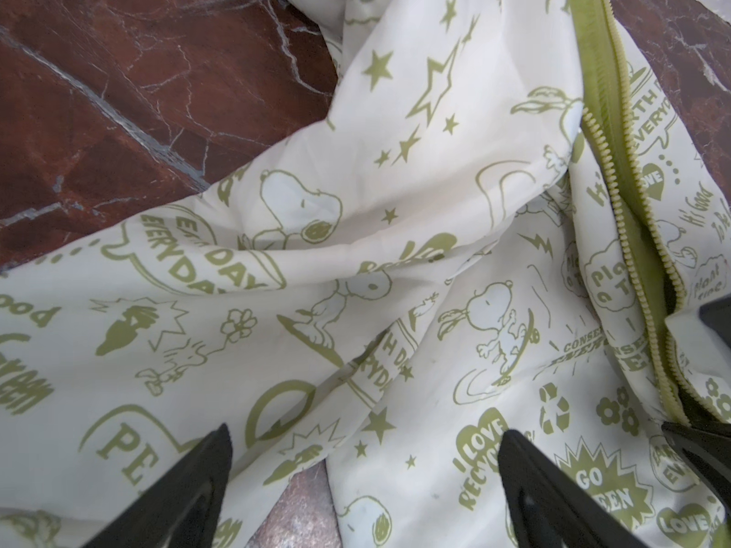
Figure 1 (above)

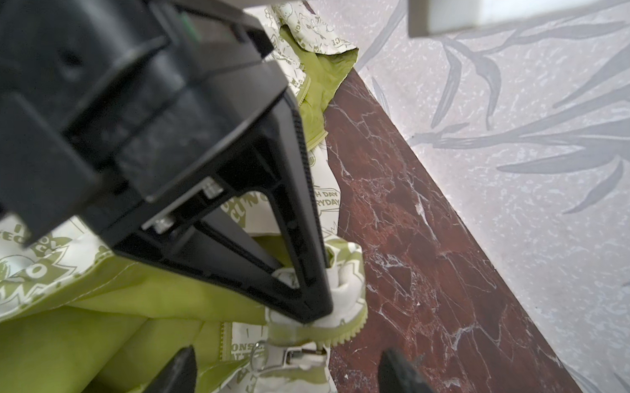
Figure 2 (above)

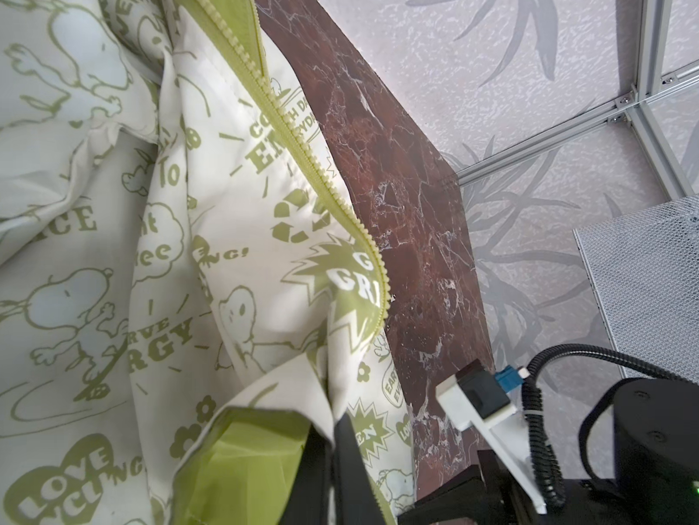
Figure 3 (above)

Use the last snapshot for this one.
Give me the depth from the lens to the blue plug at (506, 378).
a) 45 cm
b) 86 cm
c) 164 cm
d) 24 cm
d
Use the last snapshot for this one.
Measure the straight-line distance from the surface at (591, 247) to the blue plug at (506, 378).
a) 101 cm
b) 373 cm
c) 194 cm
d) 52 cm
d
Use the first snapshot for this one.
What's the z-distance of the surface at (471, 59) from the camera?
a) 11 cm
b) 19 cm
a
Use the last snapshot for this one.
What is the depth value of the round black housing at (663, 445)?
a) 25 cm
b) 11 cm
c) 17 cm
c
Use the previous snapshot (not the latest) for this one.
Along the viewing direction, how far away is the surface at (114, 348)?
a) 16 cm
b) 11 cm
a
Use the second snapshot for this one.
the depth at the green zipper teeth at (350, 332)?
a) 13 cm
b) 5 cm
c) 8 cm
a
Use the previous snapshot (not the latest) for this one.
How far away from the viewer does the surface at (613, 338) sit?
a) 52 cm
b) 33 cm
a
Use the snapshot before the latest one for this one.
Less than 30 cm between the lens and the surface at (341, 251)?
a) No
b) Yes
b
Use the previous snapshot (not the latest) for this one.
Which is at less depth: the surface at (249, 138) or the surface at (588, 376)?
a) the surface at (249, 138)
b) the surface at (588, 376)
a
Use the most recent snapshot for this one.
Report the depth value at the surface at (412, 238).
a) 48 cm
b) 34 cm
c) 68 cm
a
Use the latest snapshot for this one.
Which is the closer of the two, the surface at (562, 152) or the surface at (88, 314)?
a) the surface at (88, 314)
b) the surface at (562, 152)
a
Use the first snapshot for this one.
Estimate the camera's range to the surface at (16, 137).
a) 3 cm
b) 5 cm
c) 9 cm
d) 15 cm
d
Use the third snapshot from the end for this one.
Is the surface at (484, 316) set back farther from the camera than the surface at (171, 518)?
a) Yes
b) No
a
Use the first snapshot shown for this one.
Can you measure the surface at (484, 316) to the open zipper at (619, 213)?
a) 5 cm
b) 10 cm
b
